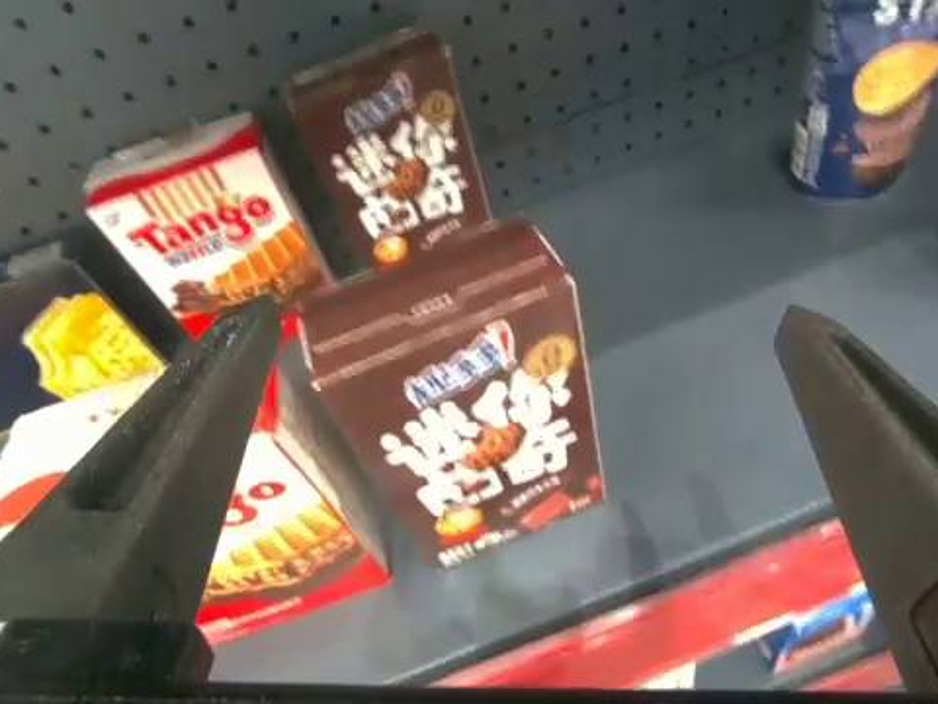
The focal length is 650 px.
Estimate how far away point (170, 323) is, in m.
0.46
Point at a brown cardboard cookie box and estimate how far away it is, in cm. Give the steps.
Pixel: (475, 399)
Opposite edges: (348, 444), (585, 348)
Size in the image = √((585 - 348)² + (444 - 348)²) = 256 px
Real size ≈ 9.3 cm
Distance = focal length × real size / size in the image = 650 × 9.3 / 256 = 23.6 cm
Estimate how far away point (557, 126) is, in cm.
46.2
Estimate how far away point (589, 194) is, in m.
0.49
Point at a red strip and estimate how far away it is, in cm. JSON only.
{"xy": [675, 626], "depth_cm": 29.6}
